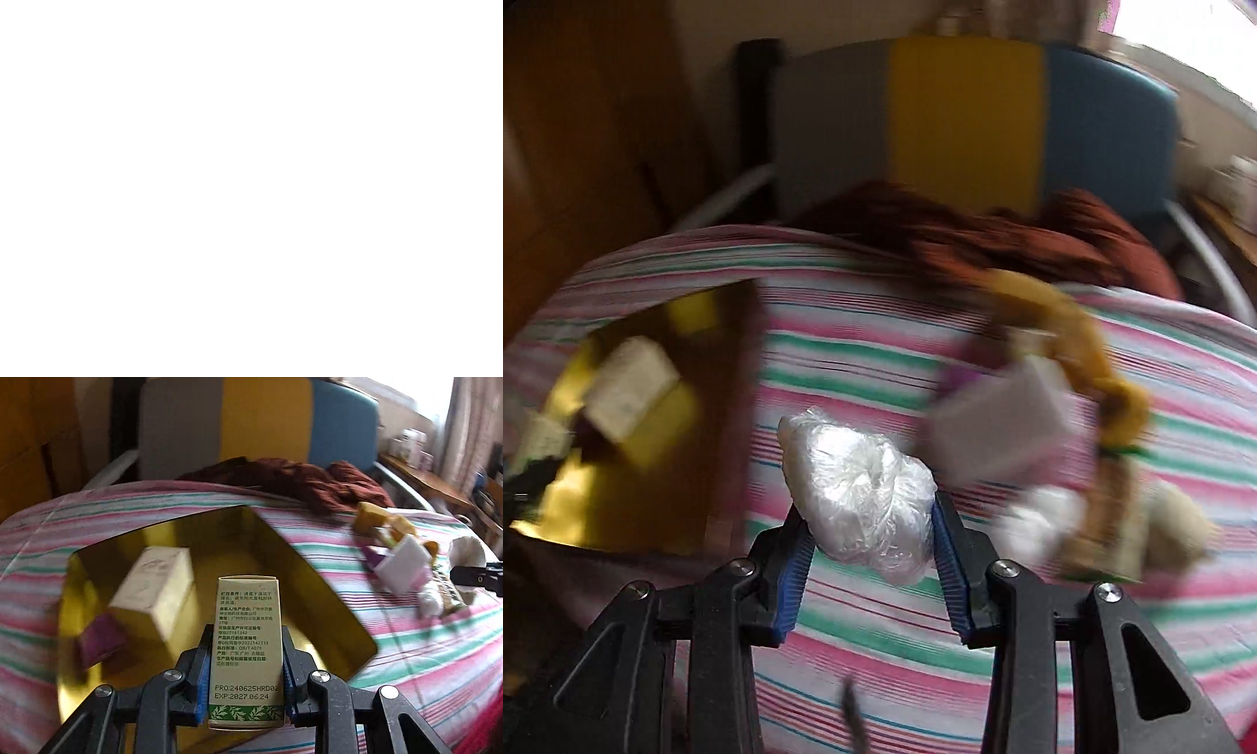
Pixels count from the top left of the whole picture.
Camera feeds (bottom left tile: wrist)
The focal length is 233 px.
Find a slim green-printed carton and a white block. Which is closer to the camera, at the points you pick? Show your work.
Slim green-printed carton: at (245, 645), depth ≈ 9.7 cm
White block: at (401, 568), depth ≈ 28.8 cm
Compare the depths: 9.7 < 28.8
Closer: slim green-printed carton
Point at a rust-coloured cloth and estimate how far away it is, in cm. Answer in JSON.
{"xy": [302, 481], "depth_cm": 43.2}
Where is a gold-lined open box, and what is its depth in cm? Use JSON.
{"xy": [318, 581], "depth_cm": 24.2}
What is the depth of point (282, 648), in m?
0.100
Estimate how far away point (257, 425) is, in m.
0.819
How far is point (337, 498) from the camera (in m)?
0.449
